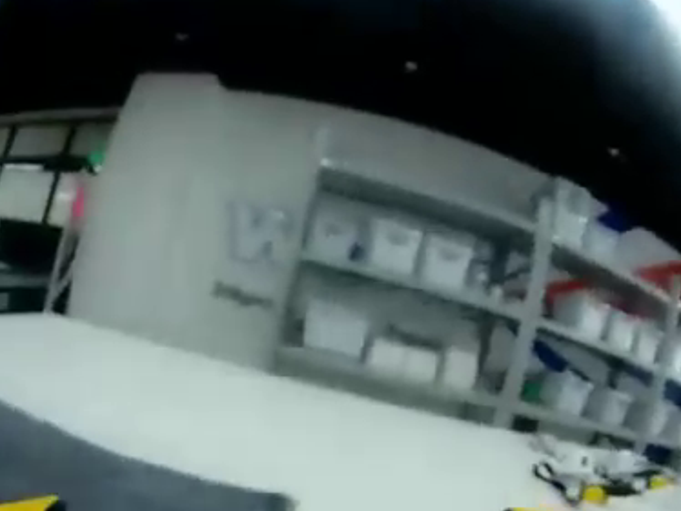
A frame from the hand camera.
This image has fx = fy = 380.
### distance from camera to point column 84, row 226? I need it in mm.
2588 mm.

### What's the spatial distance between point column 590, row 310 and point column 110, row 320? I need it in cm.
Straight line: 356.3 cm.

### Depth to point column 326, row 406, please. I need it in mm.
Roughly 861 mm from the viewpoint.

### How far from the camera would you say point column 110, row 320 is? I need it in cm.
Its depth is about 256.4 cm.

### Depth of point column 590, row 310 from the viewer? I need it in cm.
232.8 cm, roughly.

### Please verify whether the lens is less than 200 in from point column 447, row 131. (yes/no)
yes

